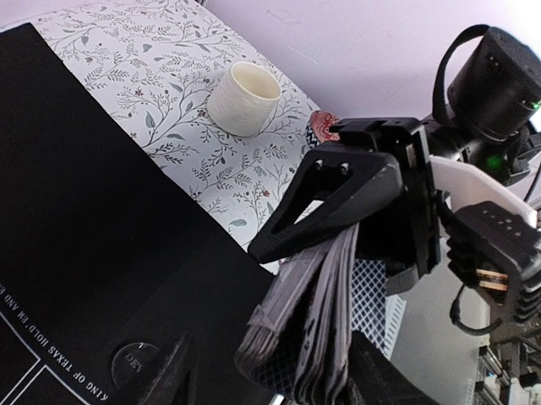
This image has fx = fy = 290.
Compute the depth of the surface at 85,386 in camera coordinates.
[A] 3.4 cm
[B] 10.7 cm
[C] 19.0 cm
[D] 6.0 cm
C
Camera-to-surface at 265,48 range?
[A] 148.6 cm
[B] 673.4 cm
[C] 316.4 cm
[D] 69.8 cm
D
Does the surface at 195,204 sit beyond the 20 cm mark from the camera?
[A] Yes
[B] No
A
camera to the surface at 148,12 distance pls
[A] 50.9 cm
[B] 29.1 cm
A
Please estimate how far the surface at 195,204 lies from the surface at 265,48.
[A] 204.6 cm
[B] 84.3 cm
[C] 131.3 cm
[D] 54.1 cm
D
